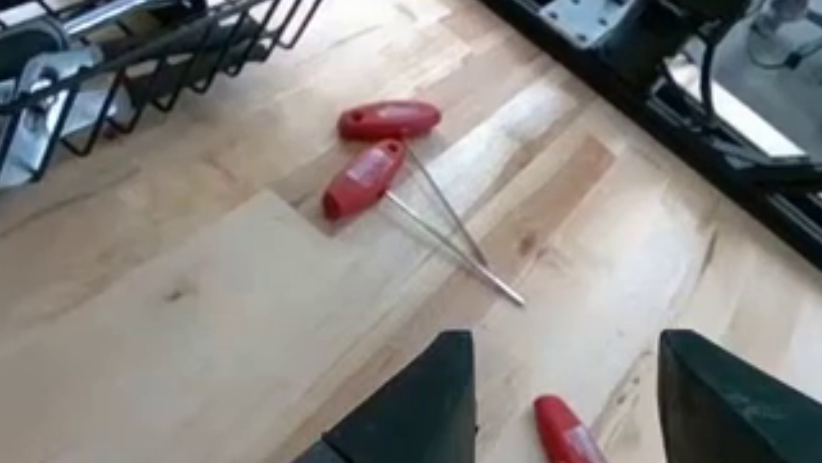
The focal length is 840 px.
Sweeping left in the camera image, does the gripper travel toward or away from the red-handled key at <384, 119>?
toward
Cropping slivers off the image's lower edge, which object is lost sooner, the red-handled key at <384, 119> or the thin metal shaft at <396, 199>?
the thin metal shaft
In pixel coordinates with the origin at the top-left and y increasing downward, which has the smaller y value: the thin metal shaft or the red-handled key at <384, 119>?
the red-handled key
